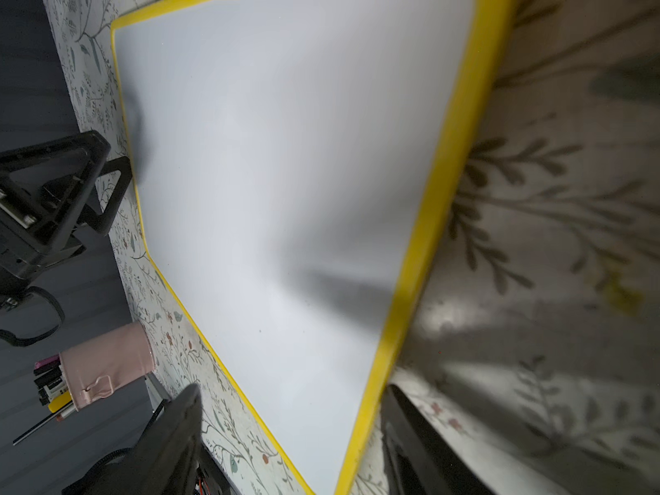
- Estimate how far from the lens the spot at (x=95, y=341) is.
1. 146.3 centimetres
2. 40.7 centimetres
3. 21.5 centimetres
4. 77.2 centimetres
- 2
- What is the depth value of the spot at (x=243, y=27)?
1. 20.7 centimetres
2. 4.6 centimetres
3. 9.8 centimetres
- 3
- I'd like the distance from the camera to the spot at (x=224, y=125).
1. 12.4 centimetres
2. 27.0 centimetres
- 1
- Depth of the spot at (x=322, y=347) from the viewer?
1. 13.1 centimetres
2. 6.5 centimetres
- 1
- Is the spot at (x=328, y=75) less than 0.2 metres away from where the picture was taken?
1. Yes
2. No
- 1
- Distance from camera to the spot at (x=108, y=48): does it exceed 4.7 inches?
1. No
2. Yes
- 2
